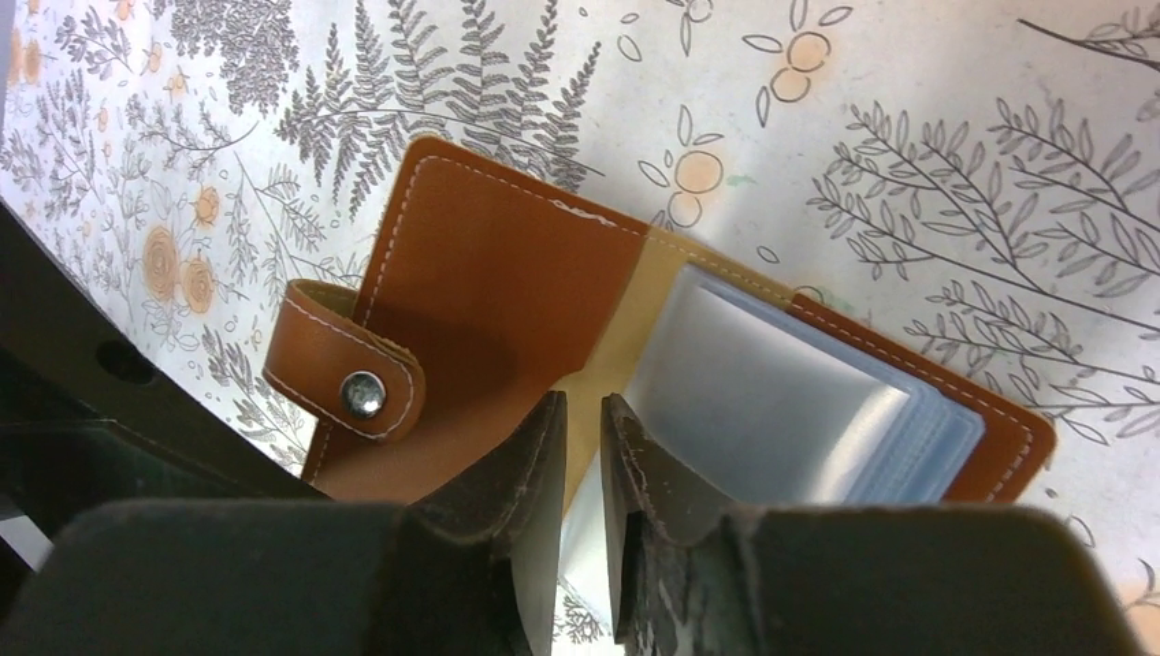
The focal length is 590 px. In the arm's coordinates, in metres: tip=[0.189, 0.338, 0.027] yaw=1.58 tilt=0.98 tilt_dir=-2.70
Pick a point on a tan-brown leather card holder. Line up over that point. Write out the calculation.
Tan-brown leather card holder: pixel (467, 302)
Where the gripper would land: (582, 407)
Error right in the image ≈ -0.016 m
Error up in the image ≈ 0.026 m
Image right, in the arm's axes = (cos(yaw), sin(yaw)) = (cos(1.58), sin(1.58)) = (-0.009, 1.000)
Image up, in the arm's axes = (-sin(yaw), cos(yaw)) = (-1.000, -0.009)
Move = error right × image right + error up × image up = -0.016 × (-0.009, 1.000) + 0.026 × (-1.000, -0.009) = (-0.026, -0.016) m
New position = tip + move = (0.189, 0.338) + (-0.026, -0.016) = (0.163, 0.322) m
Distance to move = √((-0.026)² + (-0.016)²) = 0.031 m
Lined up before moving (within 0.02 m)? 0.031 ≥ 0.02, so no
